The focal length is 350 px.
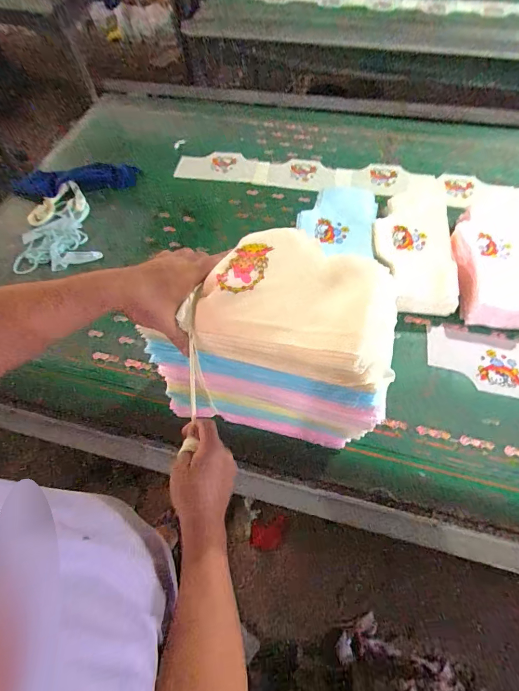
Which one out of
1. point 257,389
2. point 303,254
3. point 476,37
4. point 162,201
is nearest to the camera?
point 303,254

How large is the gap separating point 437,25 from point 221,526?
1.967m

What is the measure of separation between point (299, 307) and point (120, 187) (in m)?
0.891

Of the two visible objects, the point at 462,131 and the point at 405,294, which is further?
the point at 462,131

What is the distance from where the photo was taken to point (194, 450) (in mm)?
479

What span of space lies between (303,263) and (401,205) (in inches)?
24.68

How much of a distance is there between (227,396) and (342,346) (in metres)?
0.265

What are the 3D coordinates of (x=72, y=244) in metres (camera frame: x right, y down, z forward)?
(-0.490, -0.265, 0.929)

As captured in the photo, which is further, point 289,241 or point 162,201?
point 162,201

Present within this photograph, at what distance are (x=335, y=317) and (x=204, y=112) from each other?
4.101 ft

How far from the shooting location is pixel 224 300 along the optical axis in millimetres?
427

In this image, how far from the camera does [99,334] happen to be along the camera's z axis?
791 millimetres

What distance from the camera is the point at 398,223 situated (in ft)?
2.787

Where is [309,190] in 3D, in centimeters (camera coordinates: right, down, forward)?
(14.1, -44.0, 100.6)

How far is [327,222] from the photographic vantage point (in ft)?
2.780

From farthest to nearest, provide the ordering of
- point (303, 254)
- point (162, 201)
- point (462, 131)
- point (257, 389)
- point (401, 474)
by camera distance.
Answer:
1. point (462, 131)
2. point (162, 201)
3. point (401, 474)
4. point (257, 389)
5. point (303, 254)

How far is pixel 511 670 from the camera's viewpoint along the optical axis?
118.6 centimetres

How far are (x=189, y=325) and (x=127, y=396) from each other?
34.2 centimetres

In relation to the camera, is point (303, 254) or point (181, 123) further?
point (181, 123)

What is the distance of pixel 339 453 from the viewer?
0.660m

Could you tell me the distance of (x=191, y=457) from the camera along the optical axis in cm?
47.6

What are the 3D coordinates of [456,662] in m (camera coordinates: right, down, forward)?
(0.627, 1.012, 1.129)

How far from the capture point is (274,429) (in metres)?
0.663
